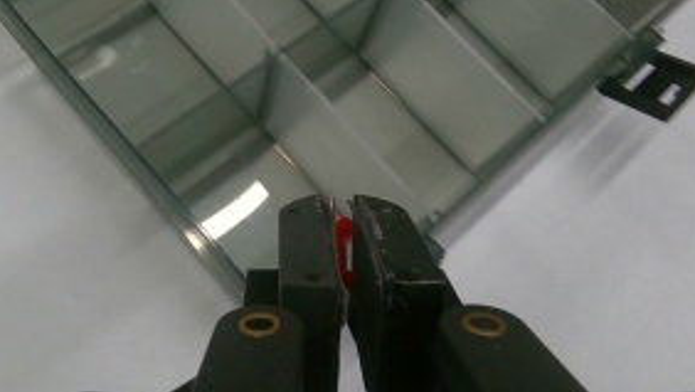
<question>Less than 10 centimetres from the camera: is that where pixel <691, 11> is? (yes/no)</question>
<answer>No.</answer>
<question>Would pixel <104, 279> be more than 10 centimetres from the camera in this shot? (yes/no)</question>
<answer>Yes.</answer>
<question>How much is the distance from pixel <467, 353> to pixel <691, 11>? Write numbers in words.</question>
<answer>Twenty-six centimetres.</answer>
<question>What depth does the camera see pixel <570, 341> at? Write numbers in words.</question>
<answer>Nineteen centimetres.</answer>
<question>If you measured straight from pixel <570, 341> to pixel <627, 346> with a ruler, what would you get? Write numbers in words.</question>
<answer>Two centimetres.</answer>
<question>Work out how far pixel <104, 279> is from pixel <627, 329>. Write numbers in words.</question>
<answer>Eighteen centimetres.</answer>
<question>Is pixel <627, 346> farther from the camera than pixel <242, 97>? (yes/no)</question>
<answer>Yes.</answer>
